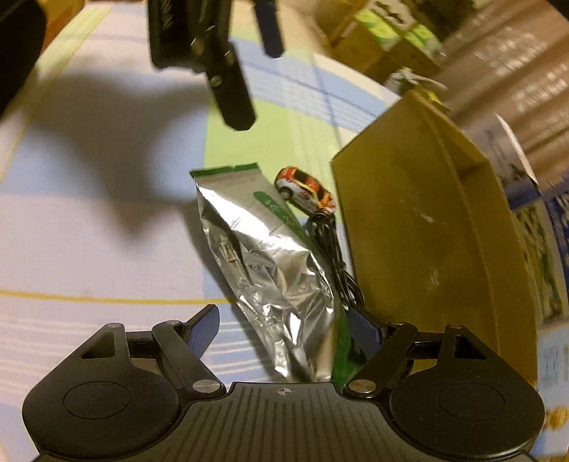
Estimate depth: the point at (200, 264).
16.6 cm
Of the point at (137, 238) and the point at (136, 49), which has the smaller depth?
the point at (137, 238)
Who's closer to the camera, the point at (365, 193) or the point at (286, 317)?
the point at (286, 317)
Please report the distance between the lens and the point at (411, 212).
18.6 cm
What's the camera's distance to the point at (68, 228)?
12.5 cm
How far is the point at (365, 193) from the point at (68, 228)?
23.6 cm
